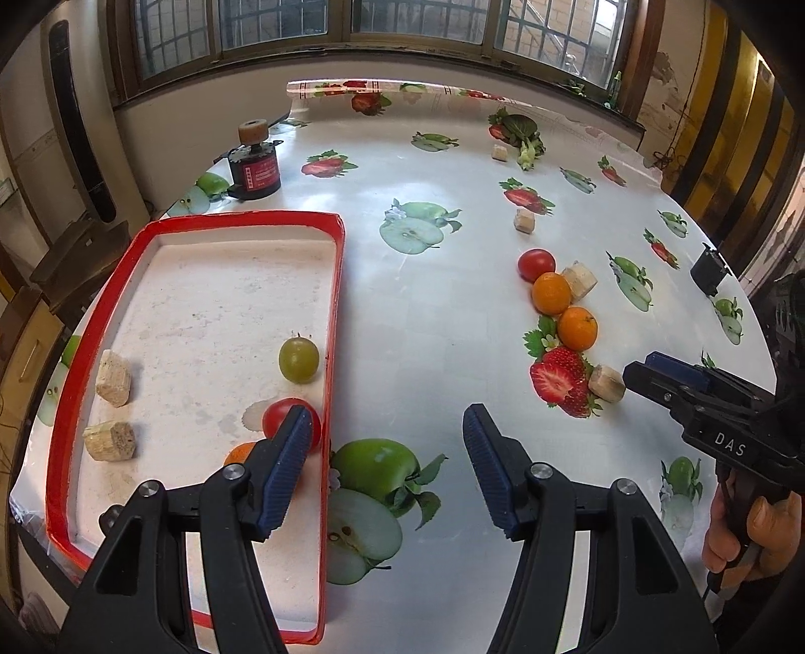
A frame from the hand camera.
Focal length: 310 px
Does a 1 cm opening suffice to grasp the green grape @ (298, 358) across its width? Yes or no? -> no
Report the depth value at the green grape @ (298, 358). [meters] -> about 0.179 m
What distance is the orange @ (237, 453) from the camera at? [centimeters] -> about 13.6 cm
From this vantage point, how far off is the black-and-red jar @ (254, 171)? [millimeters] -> about 291 mm
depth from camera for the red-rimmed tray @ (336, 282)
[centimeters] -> about 20.8 cm
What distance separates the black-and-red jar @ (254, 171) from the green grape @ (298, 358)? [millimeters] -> about 243 mm
